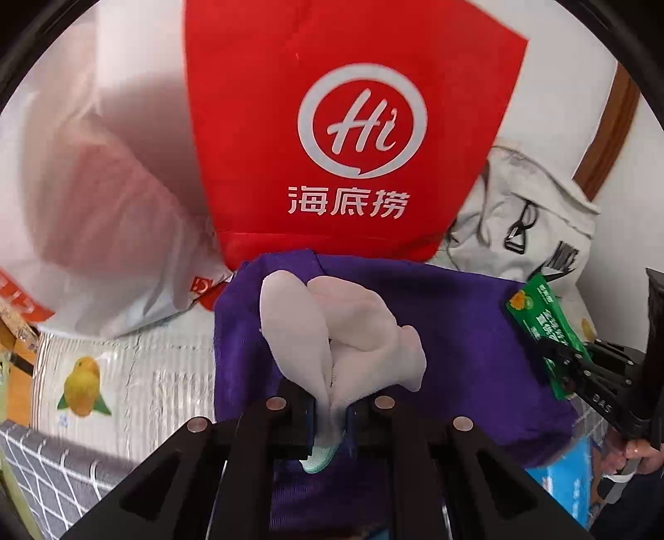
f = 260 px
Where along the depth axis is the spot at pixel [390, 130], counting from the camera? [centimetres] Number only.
14
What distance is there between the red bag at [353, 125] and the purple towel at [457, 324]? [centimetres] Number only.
21
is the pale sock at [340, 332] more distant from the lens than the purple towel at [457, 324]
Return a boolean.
false
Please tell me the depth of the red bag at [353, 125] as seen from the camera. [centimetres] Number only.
14
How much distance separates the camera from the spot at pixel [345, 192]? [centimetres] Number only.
18
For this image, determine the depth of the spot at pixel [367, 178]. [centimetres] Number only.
17
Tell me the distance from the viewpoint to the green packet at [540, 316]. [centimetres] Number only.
18
